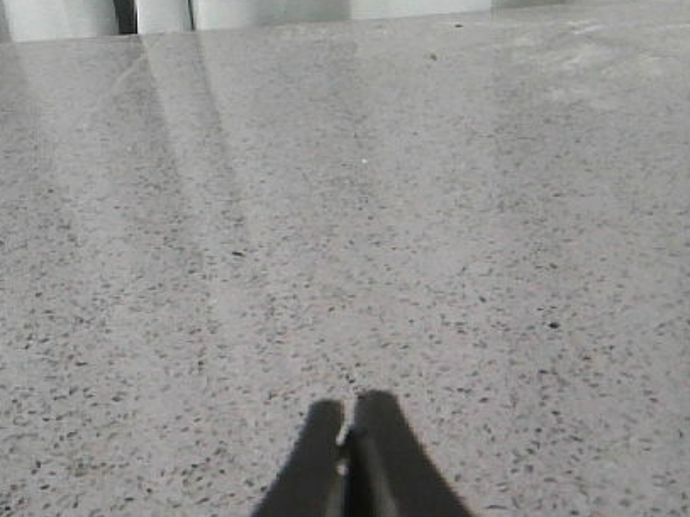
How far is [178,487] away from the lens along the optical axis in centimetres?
22.1

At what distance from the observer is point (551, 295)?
28.3 centimetres

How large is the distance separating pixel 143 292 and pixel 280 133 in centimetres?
15.8

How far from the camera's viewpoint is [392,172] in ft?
1.26

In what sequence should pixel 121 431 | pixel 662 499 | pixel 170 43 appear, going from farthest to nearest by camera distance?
pixel 170 43 > pixel 121 431 > pixel 662 499

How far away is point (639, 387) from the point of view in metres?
0.24

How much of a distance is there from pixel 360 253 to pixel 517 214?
0.223 ft

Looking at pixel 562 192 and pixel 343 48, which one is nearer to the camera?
pixel 562 192

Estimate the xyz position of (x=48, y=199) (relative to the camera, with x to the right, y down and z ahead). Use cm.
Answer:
(-13.8, -2.8, 38.9)

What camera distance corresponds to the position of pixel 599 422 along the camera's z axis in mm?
228

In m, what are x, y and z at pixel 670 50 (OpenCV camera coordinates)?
(0.198, -0.127, 0.505)

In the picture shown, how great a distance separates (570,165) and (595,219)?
0.176 ft

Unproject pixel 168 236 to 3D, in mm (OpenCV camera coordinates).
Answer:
(-73, -9, 346)

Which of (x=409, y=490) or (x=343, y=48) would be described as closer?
(x=409, y=490)

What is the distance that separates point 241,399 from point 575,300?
11.5 centimetres

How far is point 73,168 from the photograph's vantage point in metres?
0.42

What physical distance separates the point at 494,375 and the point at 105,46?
0.47 metres

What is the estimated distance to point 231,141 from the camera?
1.429 ft

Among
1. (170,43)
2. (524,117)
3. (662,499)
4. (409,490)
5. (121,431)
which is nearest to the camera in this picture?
(409,490)

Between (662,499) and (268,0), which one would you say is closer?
(662,499)

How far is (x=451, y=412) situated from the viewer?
0.24 meters

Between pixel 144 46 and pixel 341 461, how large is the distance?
570 millimetres

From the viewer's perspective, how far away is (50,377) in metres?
0.27
